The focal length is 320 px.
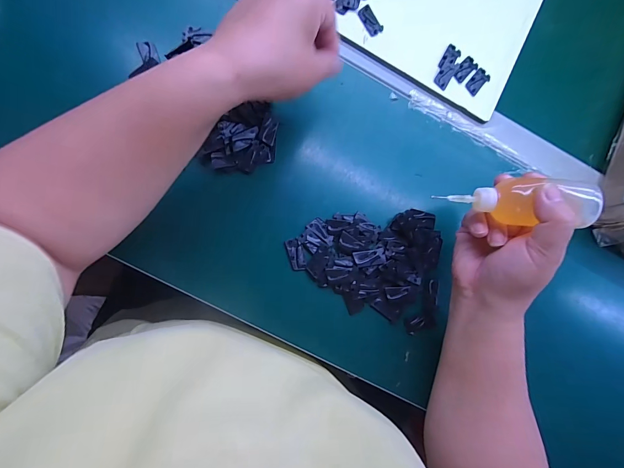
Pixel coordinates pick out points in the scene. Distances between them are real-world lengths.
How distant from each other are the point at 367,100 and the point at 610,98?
1.198ft

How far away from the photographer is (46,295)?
19.1cm

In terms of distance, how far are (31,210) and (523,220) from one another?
0.345m

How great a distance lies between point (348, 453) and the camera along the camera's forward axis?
8.44 inches

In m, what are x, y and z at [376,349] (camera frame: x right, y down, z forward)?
(0.068, 0.122, 0.345)

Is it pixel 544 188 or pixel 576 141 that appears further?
pixel 576 141

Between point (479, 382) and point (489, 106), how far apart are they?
296mm

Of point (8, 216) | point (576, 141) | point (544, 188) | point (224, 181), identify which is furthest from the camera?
point (576, 141)

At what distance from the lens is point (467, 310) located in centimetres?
29.4

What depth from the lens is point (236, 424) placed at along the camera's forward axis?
7.27 inches

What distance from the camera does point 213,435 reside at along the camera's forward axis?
0.171 meters

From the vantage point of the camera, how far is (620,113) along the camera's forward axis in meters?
0.424

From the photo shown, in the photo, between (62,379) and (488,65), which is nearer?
(62,379)

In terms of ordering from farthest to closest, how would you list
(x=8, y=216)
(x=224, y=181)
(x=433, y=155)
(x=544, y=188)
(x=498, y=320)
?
(x=433, y=155), (x=224, y=181), (x=498, y=320), (x=544, y=188), (x=8, y=216)

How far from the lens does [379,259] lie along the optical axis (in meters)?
0.342

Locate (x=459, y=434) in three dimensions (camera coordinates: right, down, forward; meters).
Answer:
(0.132, 0.180, 0.292)

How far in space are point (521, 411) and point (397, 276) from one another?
0.514ft

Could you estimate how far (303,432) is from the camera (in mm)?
208

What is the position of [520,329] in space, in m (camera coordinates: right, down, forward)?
(0.181, 0.083, 0.282)

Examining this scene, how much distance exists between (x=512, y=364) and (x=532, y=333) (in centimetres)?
48.7

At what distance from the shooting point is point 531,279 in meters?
0.253

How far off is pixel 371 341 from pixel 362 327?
1.8 centimetres

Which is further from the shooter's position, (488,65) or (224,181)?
(488,65)
